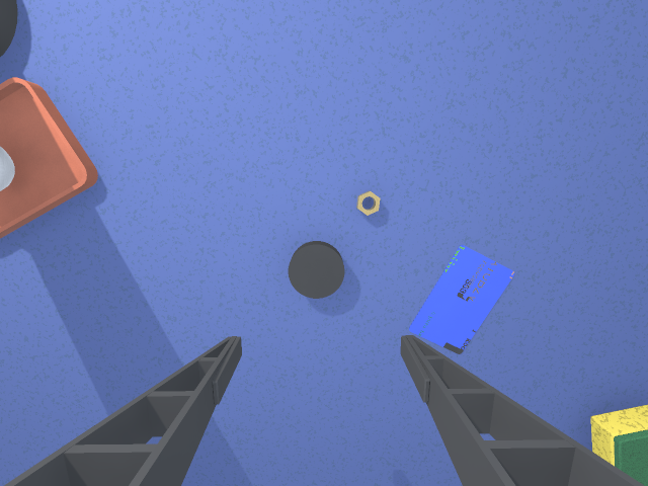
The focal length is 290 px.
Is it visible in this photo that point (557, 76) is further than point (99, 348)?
No

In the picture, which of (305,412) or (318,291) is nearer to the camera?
(318,291)

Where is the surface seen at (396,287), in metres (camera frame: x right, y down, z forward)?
(0.061, 0.037, 0.240)

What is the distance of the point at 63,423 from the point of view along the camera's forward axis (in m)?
0.267

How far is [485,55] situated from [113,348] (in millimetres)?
379

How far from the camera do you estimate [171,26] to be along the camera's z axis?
7.83 inches

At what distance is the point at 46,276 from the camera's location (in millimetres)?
236

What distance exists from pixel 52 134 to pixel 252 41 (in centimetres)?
16.3

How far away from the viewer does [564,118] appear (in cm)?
21.3

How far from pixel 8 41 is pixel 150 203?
139 mm

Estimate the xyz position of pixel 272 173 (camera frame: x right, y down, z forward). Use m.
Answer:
(-0.039, -0.053, 0.220)

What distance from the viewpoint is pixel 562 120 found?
0.213m

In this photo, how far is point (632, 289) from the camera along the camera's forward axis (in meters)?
0.242

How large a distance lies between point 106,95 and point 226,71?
3.52 inches

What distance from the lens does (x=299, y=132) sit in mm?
214

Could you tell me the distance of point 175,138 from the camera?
21.4 centimetres

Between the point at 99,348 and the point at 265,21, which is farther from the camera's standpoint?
the point at 99,348
